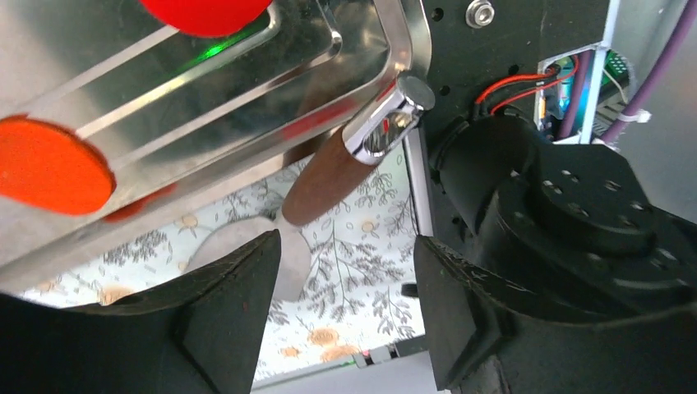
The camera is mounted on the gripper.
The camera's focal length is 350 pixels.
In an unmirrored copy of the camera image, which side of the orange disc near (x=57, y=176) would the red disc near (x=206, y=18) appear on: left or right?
Right
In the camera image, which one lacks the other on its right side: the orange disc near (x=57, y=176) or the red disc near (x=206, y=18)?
The red disc
